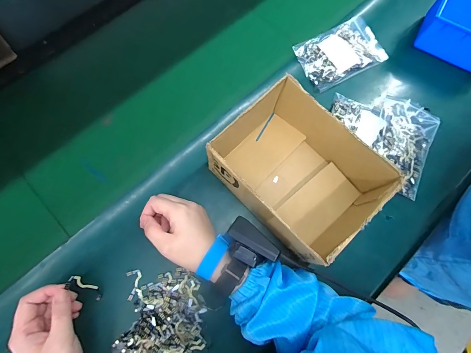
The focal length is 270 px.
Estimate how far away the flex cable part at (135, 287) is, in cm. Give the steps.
Endpoints: (130, 271), (132, 300)
Physical span ≈ 4.1 cm
Span in pixels = sqrt((132 - 130)^2 + (300 - 271)^2) = 29 px
Depth = focal length * physical span / span in pixels = 270 * 4.1 / 29 = 38.2 cm
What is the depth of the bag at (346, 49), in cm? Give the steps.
Endpoints: (303, 70), (374, 35)
Physical span ≈ 14.0 cm
Span in pixels = sqrt((374 - 303)^2 + (70 - 35)^2) = 79 px
Depth = focal length * physical span / span in pixels = 270 * 14.0 / 79 = 47.8 cm
